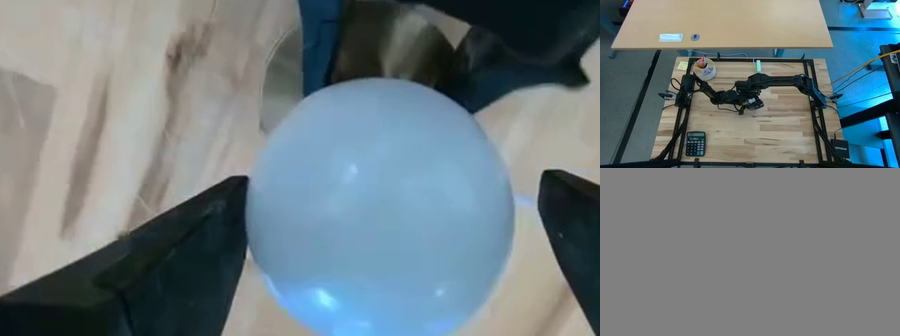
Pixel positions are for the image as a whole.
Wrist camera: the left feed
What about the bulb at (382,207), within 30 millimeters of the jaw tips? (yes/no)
Yes.
